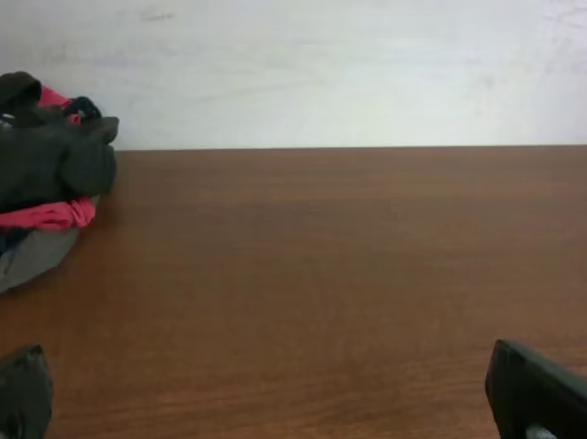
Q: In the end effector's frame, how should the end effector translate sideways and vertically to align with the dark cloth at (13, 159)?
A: left 8.0 in and down 1.9 in
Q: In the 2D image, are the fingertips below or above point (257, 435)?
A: above
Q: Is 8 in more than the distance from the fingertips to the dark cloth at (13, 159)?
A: no
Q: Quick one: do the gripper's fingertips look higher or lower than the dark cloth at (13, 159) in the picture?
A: lower
